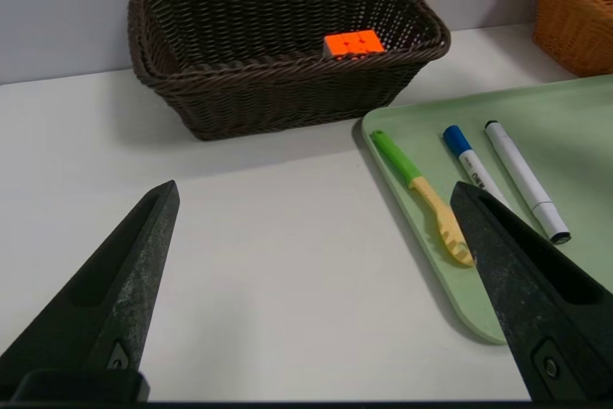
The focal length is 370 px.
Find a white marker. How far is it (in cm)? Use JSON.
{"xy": [536, 197], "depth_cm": 32.6}
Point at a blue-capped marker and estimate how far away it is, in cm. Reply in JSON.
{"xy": [456, 141], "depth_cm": 37.3}
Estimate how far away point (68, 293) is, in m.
0.07
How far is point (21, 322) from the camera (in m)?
0.28
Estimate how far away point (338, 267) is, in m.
0.31
